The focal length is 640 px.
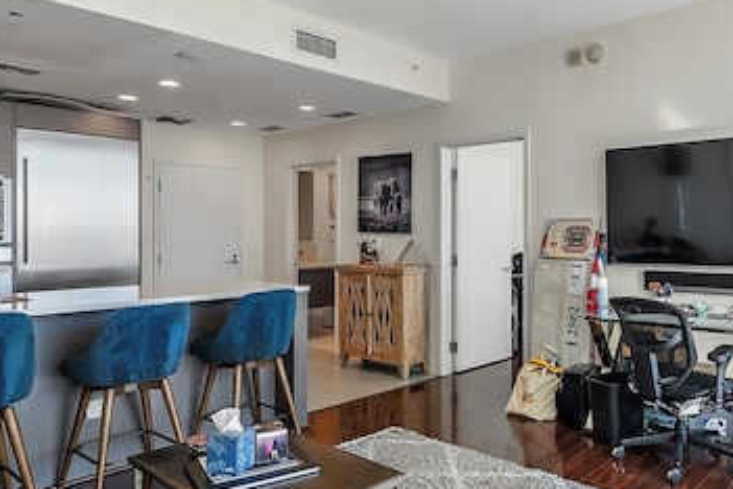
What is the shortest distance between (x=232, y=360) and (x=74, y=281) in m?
2.74

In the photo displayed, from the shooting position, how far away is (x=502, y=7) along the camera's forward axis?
4041 millimetres

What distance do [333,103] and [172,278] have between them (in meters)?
2.71

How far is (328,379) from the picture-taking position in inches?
216

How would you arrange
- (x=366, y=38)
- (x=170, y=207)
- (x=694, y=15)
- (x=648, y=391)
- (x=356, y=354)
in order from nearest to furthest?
(x=648, y=391)
(x=694, y=15)
(x=366, y=38)
(x=356, y=354)
(x=170, y=207)

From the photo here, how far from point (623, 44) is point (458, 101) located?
1.53m

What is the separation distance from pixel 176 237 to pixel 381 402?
335 centimetres

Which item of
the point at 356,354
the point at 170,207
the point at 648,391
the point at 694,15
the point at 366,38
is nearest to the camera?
the point at 648,391

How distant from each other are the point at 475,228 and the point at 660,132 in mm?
2054

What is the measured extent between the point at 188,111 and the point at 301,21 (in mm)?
2232

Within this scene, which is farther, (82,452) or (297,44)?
(297,44)

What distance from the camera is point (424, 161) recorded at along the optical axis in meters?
5.63

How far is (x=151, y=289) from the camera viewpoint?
3888mm

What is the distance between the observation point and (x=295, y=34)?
4.30 meters

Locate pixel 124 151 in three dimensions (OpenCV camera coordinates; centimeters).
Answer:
(-203, -80, 596)

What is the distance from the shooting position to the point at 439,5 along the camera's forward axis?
4071 millimetres

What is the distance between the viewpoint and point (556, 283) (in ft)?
14.8

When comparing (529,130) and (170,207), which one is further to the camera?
(170,207)

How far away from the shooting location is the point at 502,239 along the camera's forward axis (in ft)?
19.5

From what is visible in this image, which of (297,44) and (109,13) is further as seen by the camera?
(297,44)

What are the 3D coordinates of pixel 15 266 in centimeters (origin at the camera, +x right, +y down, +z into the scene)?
(-262, 17, 541)

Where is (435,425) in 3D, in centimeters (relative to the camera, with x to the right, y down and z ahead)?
(45, 115, 402)

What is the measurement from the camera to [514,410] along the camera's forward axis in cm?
419
